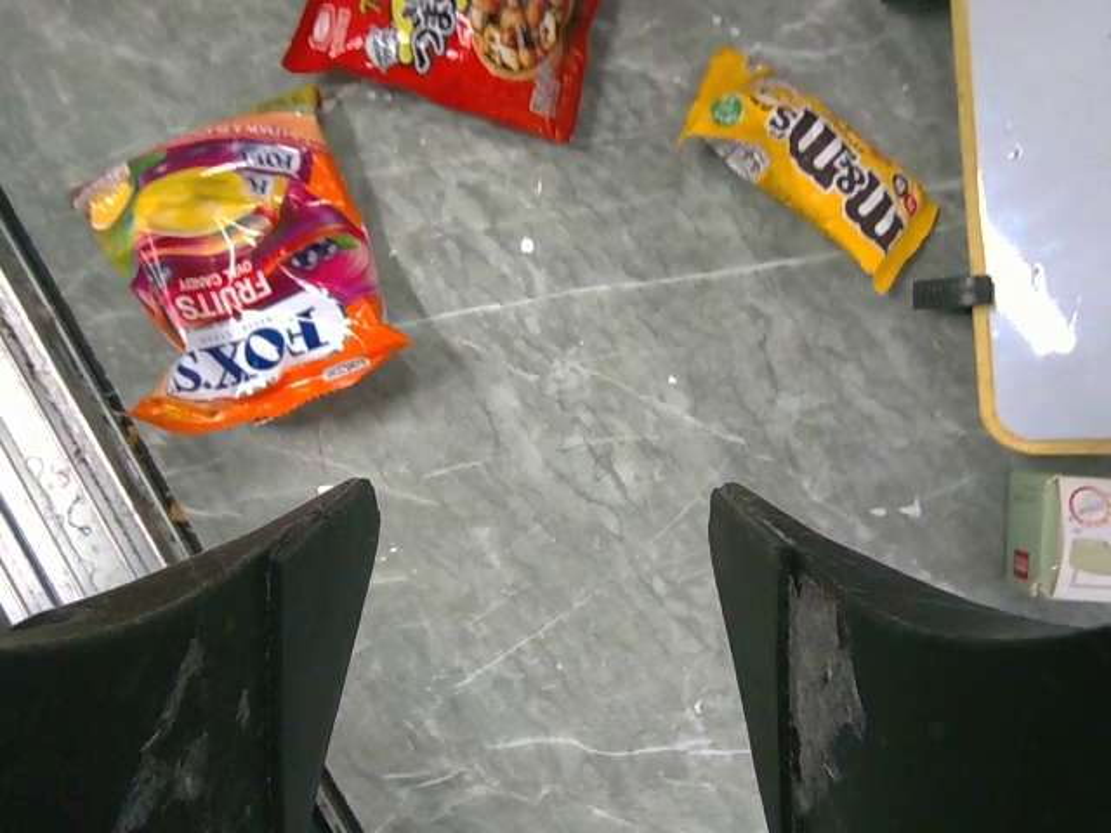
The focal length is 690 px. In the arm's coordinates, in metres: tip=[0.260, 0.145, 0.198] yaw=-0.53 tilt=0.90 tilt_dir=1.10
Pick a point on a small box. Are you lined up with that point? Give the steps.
Small box: at (1059, 516)
Going straight down, the gripper lands at: (588, 451)
Offset right in the image ~ 0.204 m
Offset up in the image ~ -0.023 m
Image right, in the arm's axes = (cos(yaw), sin(yaw)) = (cos(-0.53), sin(-0.53)) = (0.863, -0.506)
Image up, in the arm's axes = (-sin(yaw), cos(yaw)) = (0.506, 0.863)
Move = offset right * image right + offset up * image up = 0.204 * (0.863, -0.506) + (-0.023) * (0.506, 0.863) = (0.164, -0.123) m
Goal = tip + move = (0.260, 0.145) + (0.164, -0.123) = (0.424, 0.022) m
Length of the move = sqrt(0.164**2 + (-0.123)**2) = 0.205 m
Lined up (within 0.02 m)? 0.205 >= 0.02, so no
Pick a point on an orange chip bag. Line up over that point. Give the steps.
Orange chip bag: at (233, 226)
Going straight down, the gripper lands at: (588, 451)
Offset right in the image ~ -0.163 m
Offset up in the image ~ 0.104 m
Image right, in the arm's axes = (cos(yaw), sin(yaw)) = (cos(-0.53), sin(-0.53)) = (0.863, -0.506)
Image up, in the arm's axes = (-sin(yaw), cos(yaw)) = (0.506, 0.863)
Move = offset right * image right + offset up * image up = -0.163 * (0.863, -0.506) + 0.104 * (0.506, 0.863) = (-0.088, 0.172) m
Goal = tip + move = (0.260, 0.145) + (-0.088, 0.172) = (0.172, 0.317) m
Length of the move = sqrt((-0.088)**2 + 0.172**2) = 0.193 m
Already lined up (within 0.02 m)? 0.193 >= 0.02, so no
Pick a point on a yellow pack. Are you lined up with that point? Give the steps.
Yellow pack: at (776, 134)
Going straight down, the gripper lands at: (588, 451)
Offset right in the image ~ 0.084 m
Offset up in the image ~ 0.143 m
Image right, in the arm's axes = (cos(yaw), sin(yaw)) = (cos(-0.53), sin(-0.53)) = (0.863, -0.506)
Image up, in the arm's axes = (-sin(yaw), cos(yaw)) = (0.506, 0.863)
Move = offset right * image right + offset up * image up = 0.084 * (0.863, -0.506) + 0.143 * (0.506, 0.863) = (0.145, 0.081) m
Goal = tip + move = (0.260, 0.145) + (0.145, 0.081) = (0.405, 0.226) m
Length of the move = sqrt(0.145**2 + 0.081**2) = 0.166 m
Lined up (within 0.02 m)? 0.166 >= 0.02, so no
